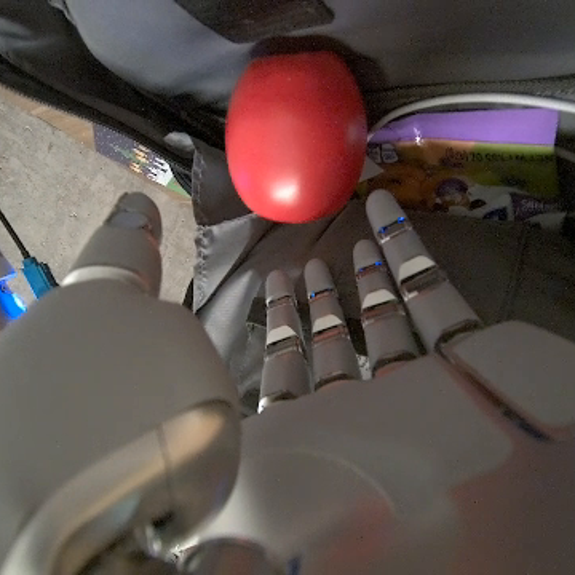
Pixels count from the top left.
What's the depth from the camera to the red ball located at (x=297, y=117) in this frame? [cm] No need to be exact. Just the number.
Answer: 16
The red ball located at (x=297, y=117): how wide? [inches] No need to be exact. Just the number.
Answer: 3
